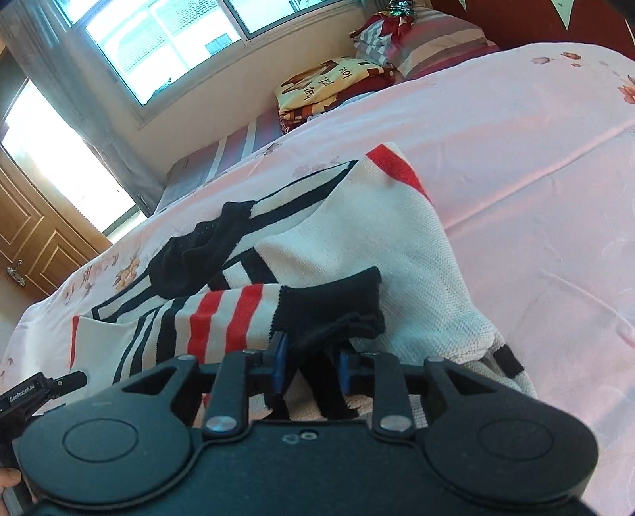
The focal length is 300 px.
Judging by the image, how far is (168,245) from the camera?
336 mm

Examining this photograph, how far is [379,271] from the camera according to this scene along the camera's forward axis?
0.556 ft

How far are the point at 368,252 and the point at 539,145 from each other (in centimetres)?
19.2

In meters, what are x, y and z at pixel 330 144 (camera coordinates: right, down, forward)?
(0.021, -0.147, 0.323)

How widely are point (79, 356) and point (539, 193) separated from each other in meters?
0.490

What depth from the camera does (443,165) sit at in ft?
0.733

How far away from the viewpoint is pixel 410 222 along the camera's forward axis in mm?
180

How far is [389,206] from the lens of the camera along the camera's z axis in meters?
0.198

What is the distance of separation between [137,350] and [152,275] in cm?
11.6

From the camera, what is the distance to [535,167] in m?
0.176

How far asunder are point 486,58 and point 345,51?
1403mm

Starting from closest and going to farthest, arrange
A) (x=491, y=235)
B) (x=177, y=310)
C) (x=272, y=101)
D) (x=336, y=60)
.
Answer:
(x=491, y=235) → (x=177, y=310) → (x=336, y=60) → (x=272, y=101)

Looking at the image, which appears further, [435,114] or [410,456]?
[435,114]

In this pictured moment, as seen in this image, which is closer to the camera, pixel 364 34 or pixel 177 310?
pixel 177 310

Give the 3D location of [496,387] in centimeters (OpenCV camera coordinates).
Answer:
(5.1, 3.2, 6.5)

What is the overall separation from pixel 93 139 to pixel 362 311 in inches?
80.13

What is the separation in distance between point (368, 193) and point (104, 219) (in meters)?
3.827

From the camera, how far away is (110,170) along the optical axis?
5.041 feet

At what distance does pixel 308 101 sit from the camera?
1.021 m

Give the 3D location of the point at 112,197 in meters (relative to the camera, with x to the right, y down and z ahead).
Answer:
(-2.355, -0.868, 2.856)

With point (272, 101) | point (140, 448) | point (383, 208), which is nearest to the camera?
point (140, 448)

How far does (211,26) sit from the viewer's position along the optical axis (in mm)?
1332
